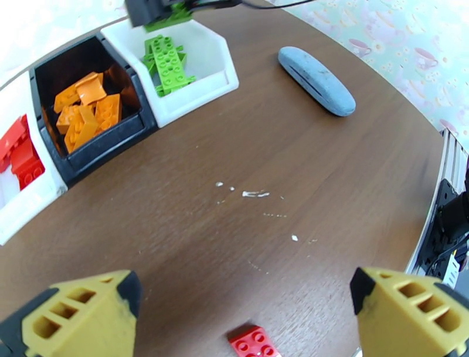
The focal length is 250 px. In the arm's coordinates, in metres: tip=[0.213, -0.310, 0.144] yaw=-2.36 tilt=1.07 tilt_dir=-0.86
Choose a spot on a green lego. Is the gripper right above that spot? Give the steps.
Green lego: at (181, 15)
Spot straight below the gripper: (222, 304)
Offset right in the image ≈ -0.060 m
Offset up in the image ≈ 0.215 m
Image right, in the arm's axes = (cos(yaw), sin(yaw)) = (cos(-2.36), sin(-2.36)) = (-0.710, -0.704)
Image up, in the arm's axes = (-sin(yaw), cos(yaw)) = (0.704, -0.710)
Move = offset right · image right + offset up · image up = -0.060 · (-0.710, -0.704) + 0.215 · (0.704, -0.710) = (0.194, -0.110) m
Goal = tip + move = (0.213, -0.310) + (0.194, -0.110) = (0.407, -0.420) m
Length of the move = √(0.194² + (-0.110)²) = 0.223 m
Lined up (within 0.02 m)? 0.223 ≥ 0.02, so no
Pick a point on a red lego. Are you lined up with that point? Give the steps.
Red lego: at (252, 343)
Spot straight below the gripper: (222, 304)
Offset right in the image ≈ 0.024 m
Offset up in the image ≈ -0.038 m
Image right, in the arm's axes = (cos(yaw), sin(yaw)) = (cos(-2.36), sin(-2.36)) = (-0.710, -0.704)
Image up, in the arm's axes = (-sin(yaw), cos(yaw)) = (0.704, -0.710)
Move = offset right · image right + offset up · image up = 0.024 · (-0.710, -0.704) + (-0.038) · (0.704, -0.710) = (-0.044, 0.010) m
Goal = tip + move = (0.213, -0.310) + (-0.044, 0.010) = (0.169, -0.300) m
Length of the move = √((-0.044)² + 0.010²) = 0.045 m
Lined up (within 0.02 m)? 0.045 ≥ 0.02, so no
